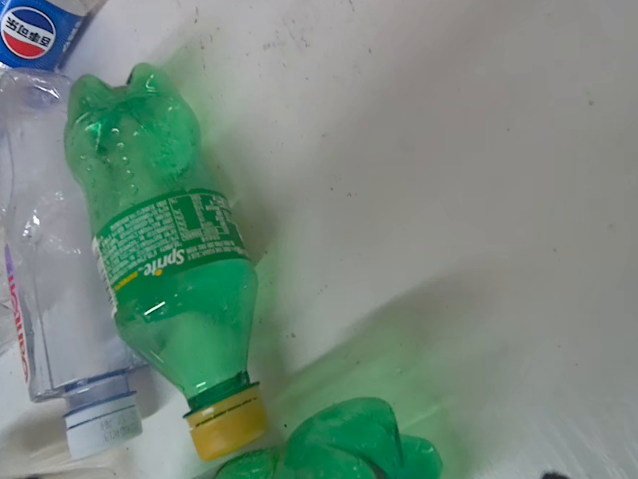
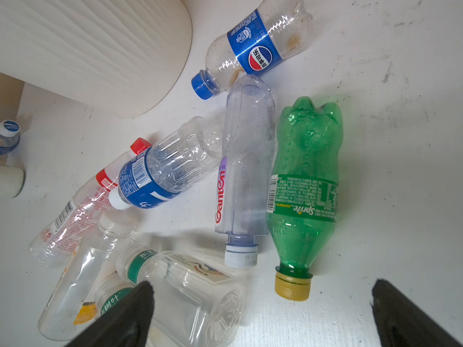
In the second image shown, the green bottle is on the right.
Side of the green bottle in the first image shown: left.
